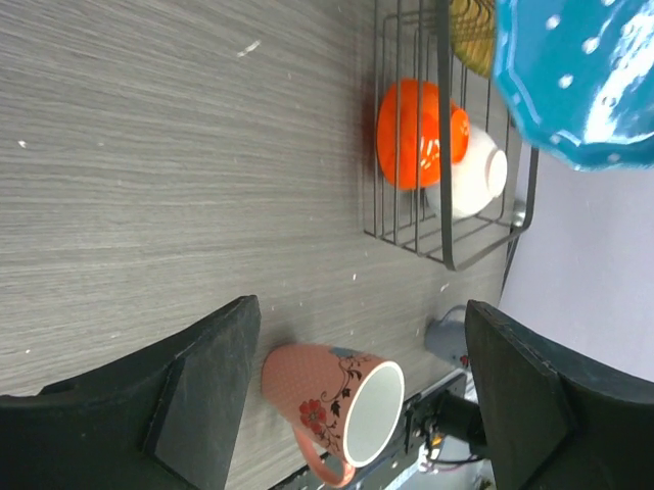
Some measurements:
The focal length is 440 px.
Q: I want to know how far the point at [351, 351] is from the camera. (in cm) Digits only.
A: 35
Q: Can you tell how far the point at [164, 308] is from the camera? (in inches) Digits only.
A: 12
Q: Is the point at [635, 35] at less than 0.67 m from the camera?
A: yes
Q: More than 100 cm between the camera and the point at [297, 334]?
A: no
